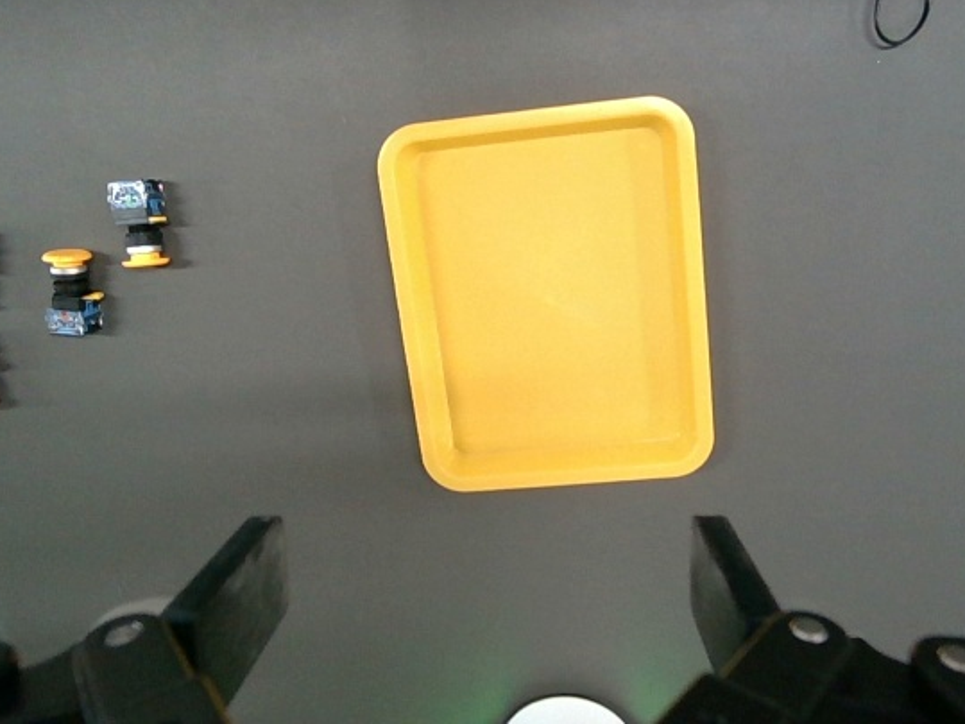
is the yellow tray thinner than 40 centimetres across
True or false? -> true
